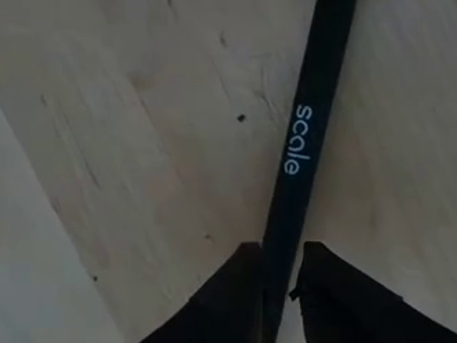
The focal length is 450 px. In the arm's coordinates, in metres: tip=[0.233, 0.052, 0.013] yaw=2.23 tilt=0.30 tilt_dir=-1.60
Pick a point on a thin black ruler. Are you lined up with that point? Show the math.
Thin black ruler: pixel (302, 138)
Going straight down, the gripper lands at: (277, 253)
Error right in the picture ≈ 0.006 m
Error up in the picture ≈ 0.029 m
Picture right, in the arm's axes = (cos(yaw), sin(yaw)) = (cos(2.23), sin(2.23)) = (-0.612, 0.790)
Picture up, in the arm's axes = (-sin(yaw), cos(yaw)) = (-0.790, -0.612)
Move = error right × picture right + error up × picture up = 0.006 × (-0.612, 0.790) + 0.029 × (-0.790, -0.612) = (-0.027, -0.013) m
New position = tip + move = (0.233, 0.052) + (-0.027, -0.013) = (0.206, 0.039) m
Distance to move = √((-0.027)² + (-0.013)²) = 0.030 m
Lined up (within 0.02 m)? 0.030 ≥ 0.02, so no
